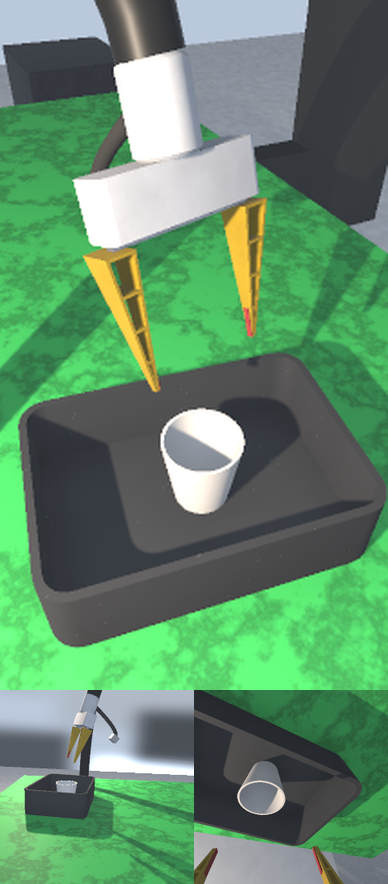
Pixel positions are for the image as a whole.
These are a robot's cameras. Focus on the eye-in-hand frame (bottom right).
What is the true 3D distance from the bin at (223, 760) to the cup at (261, 792)?
=> Roughly 97 millimeters
What is the true 3D distance from the spot at pixel (239, 691) to the spot at pixel (332, 769)?
=> Roughly 170 millimeters
What is the true 3D distance from the spot at pixel (338, 827) to the spot at pixel (367, 735)?
=> Roughly 270 millimeters
What is the true 3D distance from the spot at pixel (299, 805) to the spot at pixel (259, 851)?
=> Roughly 452 millimeters
Order the spot at pixel (367, 735) and the spot at pixel (338, 827) by distance to the camera: which is closest?
=> The spot at pixel (367, 735)
